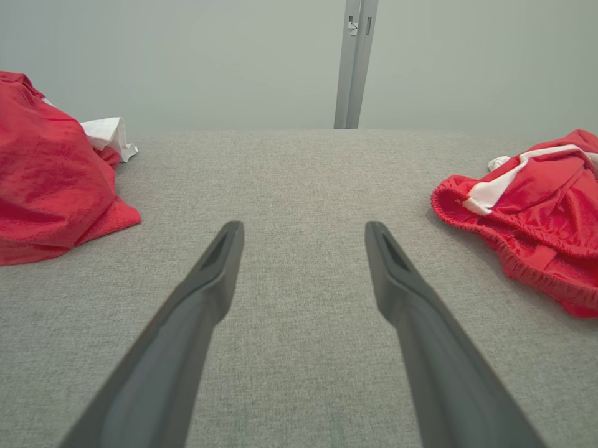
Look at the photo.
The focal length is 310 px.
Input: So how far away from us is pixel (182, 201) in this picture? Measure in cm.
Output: 29.4 centimetres
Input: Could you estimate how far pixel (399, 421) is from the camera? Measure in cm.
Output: 16.7 centimetres
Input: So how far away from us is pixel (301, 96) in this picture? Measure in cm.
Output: 74.1 centimetres
